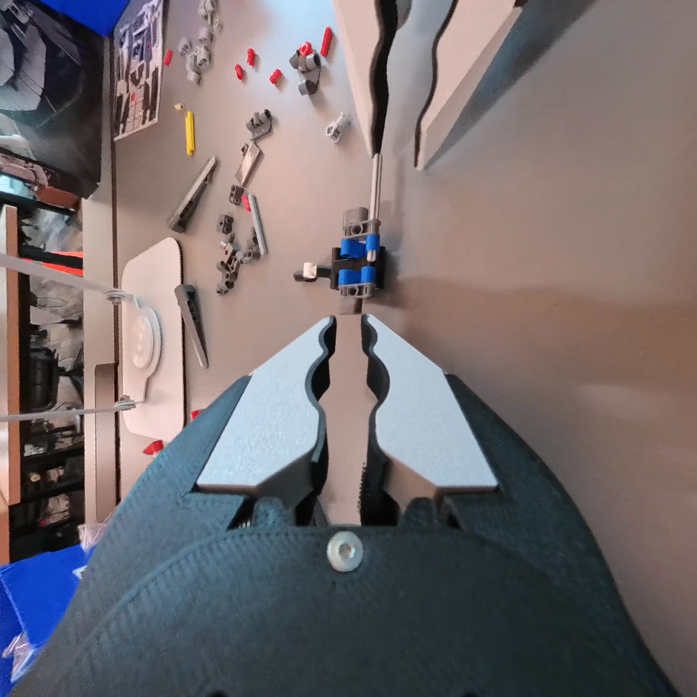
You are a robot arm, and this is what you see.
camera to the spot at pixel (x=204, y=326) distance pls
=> approx. 11.3 inches
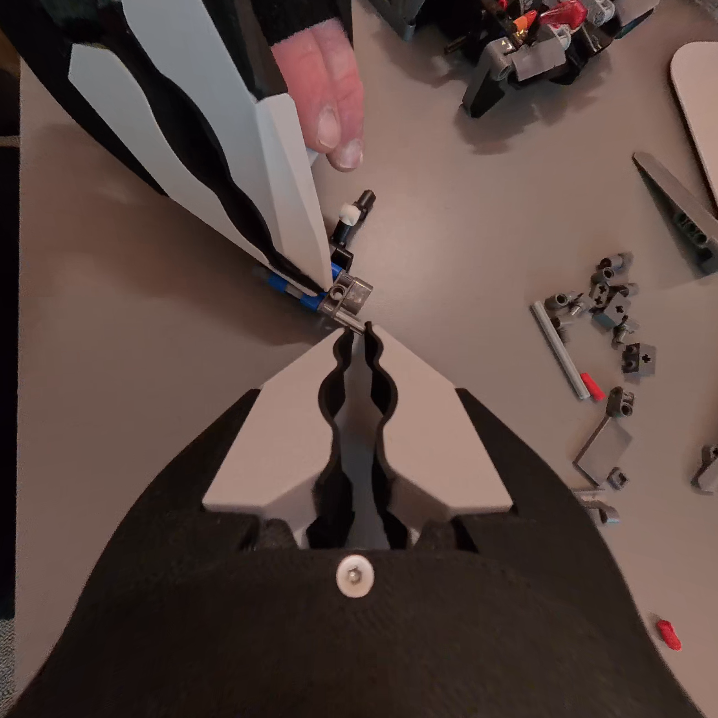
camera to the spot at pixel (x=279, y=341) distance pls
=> approx. 6.1 inches
